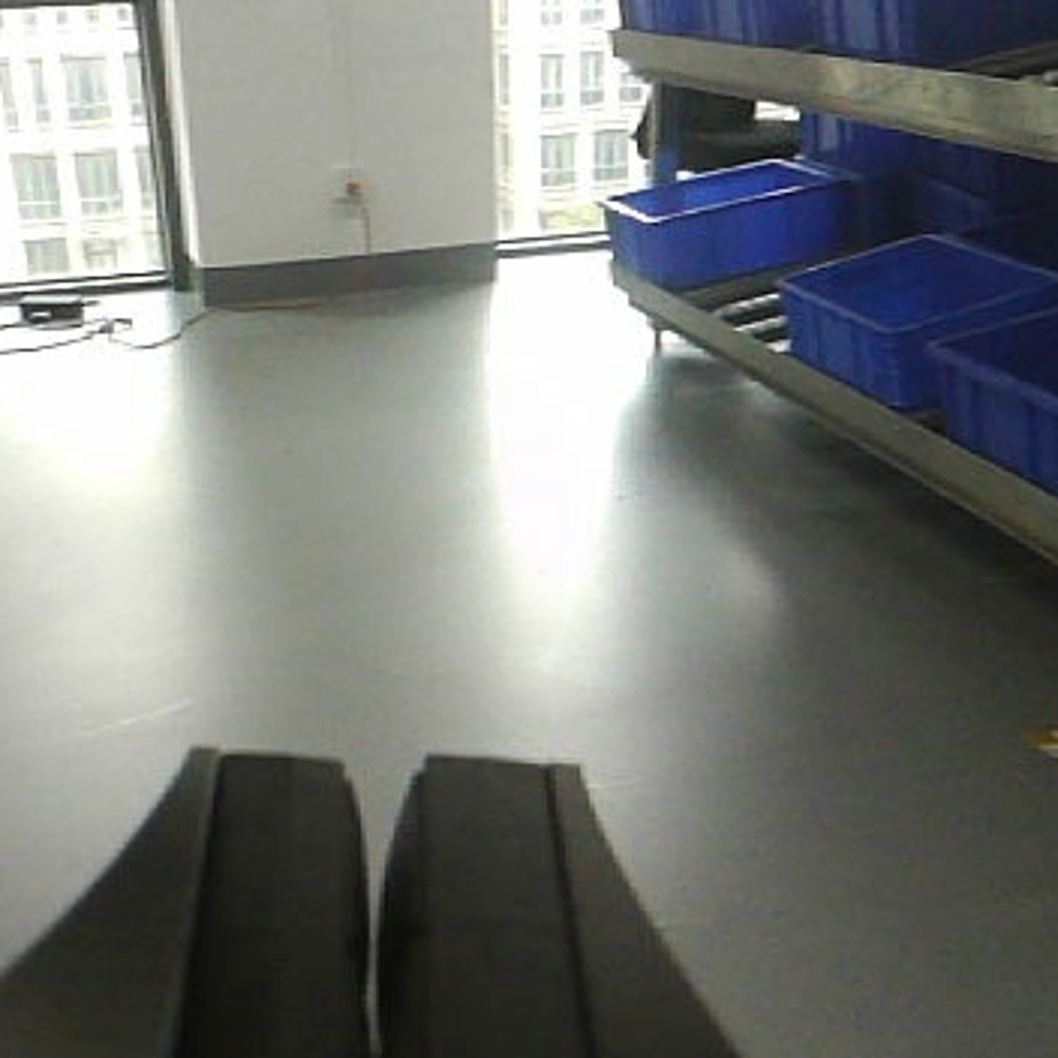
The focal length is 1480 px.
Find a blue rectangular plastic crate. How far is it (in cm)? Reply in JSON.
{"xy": [719, 223], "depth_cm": 300.3}
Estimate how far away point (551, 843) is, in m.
0.108
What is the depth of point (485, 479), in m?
2.729
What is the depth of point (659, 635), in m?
2.130
